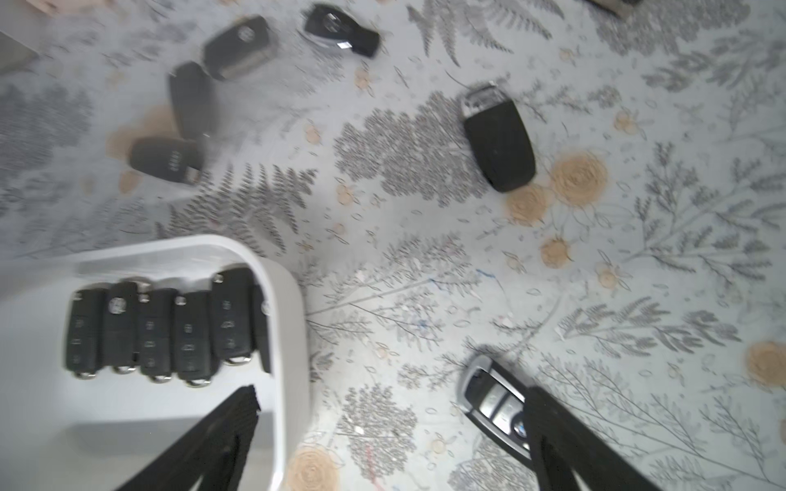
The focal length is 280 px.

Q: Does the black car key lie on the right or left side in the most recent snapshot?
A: Left
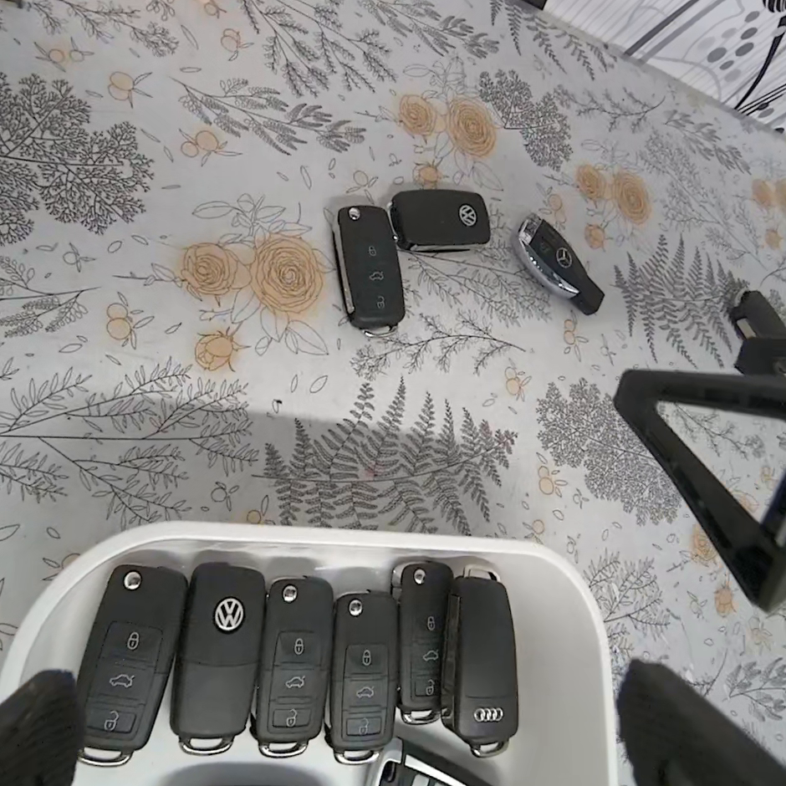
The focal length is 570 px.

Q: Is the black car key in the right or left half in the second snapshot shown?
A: Left
